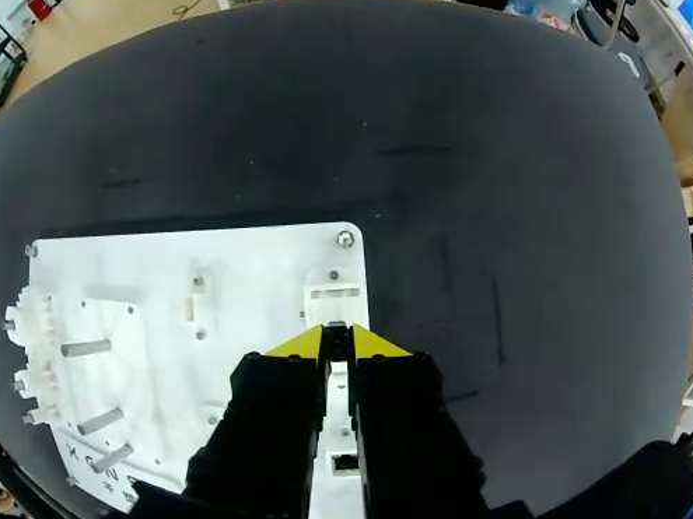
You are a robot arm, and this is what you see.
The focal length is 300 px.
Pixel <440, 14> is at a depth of 193 mm.
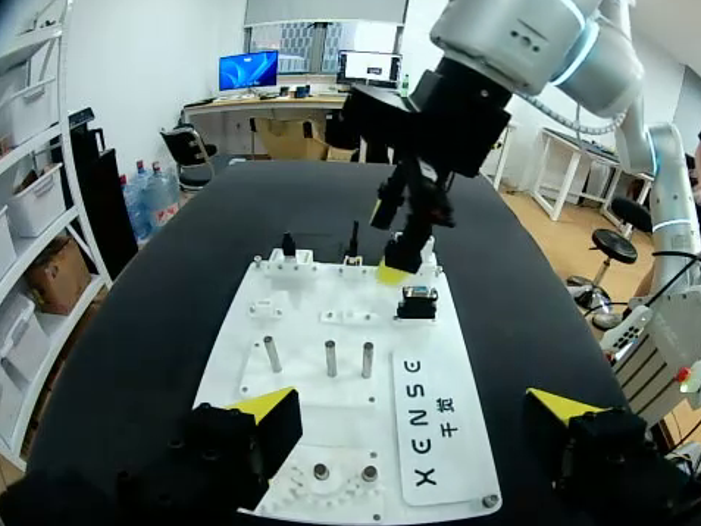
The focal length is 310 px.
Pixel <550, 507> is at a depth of 145 mm.
